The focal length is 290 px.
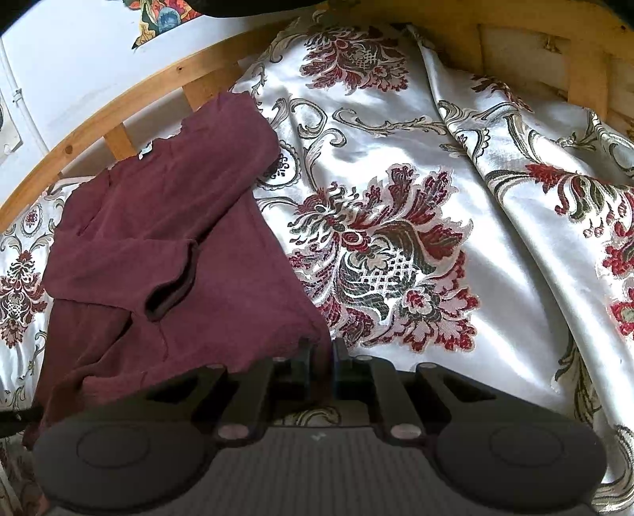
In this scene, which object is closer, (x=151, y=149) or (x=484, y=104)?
(x=484, y=104)

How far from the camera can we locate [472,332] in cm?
14.8

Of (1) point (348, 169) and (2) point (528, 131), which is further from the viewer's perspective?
(1) point (348, 169)

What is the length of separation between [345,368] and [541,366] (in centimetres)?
11.0

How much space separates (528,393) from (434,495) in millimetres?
122

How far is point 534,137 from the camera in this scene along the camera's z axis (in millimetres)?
143

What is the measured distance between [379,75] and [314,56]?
9.7 cm

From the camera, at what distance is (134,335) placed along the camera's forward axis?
23.5 cm

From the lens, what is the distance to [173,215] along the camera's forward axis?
306 mm

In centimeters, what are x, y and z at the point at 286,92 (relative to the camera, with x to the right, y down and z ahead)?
(-4.5, -24.1, 33.4)

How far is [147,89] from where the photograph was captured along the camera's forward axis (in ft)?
1.353

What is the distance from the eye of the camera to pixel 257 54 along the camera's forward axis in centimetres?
45.4

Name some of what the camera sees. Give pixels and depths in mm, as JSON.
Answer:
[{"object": "sleeve cuff", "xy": [170, 293], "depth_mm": 242}, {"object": "satin cloth", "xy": [436, 198], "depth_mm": 178}]

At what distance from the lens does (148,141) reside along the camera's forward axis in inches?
19.53

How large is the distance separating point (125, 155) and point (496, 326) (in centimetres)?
66.3

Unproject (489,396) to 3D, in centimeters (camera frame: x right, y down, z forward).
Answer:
(4.6, 3.3, 6.5)

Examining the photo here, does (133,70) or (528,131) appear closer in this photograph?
(528,131)

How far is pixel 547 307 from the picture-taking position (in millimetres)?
120
